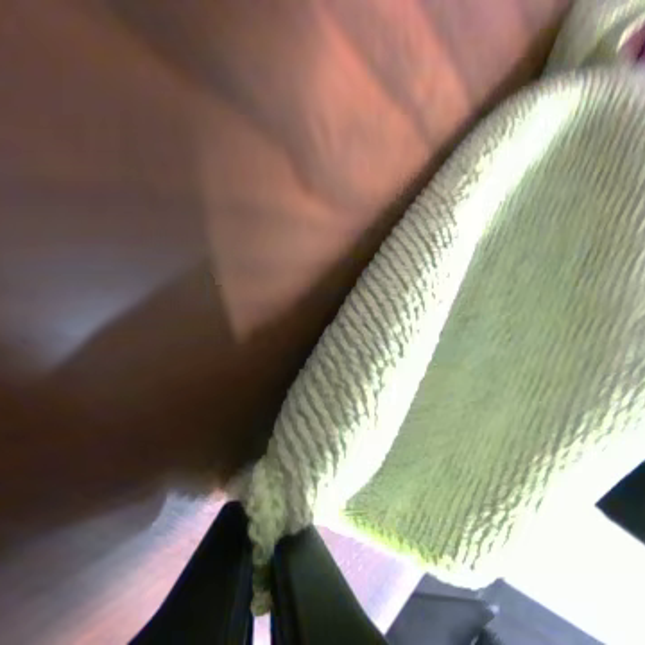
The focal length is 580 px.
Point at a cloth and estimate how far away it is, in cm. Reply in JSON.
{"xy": [588, 292], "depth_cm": 13.4}
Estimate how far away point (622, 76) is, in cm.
14.6
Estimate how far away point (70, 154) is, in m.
0.052
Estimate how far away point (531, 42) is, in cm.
14.9
